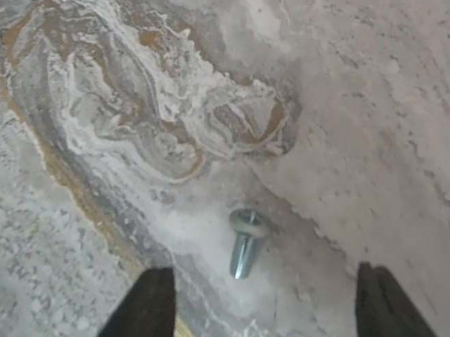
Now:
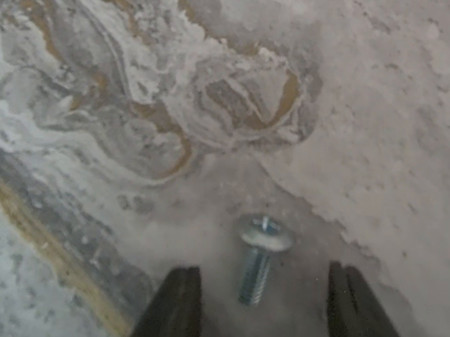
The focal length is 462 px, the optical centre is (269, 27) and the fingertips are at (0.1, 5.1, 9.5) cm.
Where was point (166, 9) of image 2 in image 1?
[186, 50]
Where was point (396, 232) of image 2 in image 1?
[360, 231]
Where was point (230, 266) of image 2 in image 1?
[228, 249]
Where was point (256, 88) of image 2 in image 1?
[251, 111]
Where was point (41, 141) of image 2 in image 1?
[99, 147]
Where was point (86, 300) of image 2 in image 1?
[126, 265]
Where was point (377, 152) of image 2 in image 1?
[345, 165]
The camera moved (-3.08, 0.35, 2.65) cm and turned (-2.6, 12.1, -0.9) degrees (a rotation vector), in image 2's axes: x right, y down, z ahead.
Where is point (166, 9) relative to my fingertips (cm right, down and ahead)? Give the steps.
Same point in image 1: (186, 50)
Lens distortion: small
With the camera's turn undone = (186, 50) rotated by (2.6, -12.1, 0.9) degrees = (80, 28)
Shift in x = 80 - 166 = -86 px
Pixels from centre = 80 - 269 = -189 px
Depth = (focal length * move right - pixels from centre * move ahead) / shift = (462 * (-3.08) - (-189) * 2.65) / (-86) = (-1422.96 - (-500.85)) / (-86) = -922.11 / (-86) = 10.7 cm
Right of the camera = (x - centre x) * depth / focal length = (166 - 269) * 10.7 / 462 = -2.4 cm
Down from the camera = (y - centre y) * depth / focal length = (9 - 27) * 10.7 / 462 = -0.4 cm
Offset = (right, down, depth) - fingertips = (-2.4, -0.4, 10.7) - (0.1, 5.1, 9.5) = (-2.5, -5.5, 1.2) cm
Is that point where the fingertips would close? no
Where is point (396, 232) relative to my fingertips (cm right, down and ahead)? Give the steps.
Same point in image 1: (360, 231)
Lens distortion: small
With the camera's turn undone = (360, 231) rotated by (2.6, -12.1, 0.9) degrees = (258, 204)
Shift in x = 258 - 396 = -138 px
Pixels from centre = 258 - 269 = -11 px
Depth = (focal length * move right - pixels from centre * move ahead) / shift = (462 * (-3.08) - (-11) * 2.65) / (-138) = (-1422.96 - (-29.15)) / (-138) = -1393.81 / (-138) = 10.1 cm
Right of the camera ≈ 2.8 cm
Down from the camera ≈ 4.2 cm
Offset = (right, down, depth) - fingertips = (2.8, 4.2, 10.1) - (0.1, 5.1, 9.5) = (2.7, -0.9, 0.6) cm
Is that point where the fingertips would close? maybe
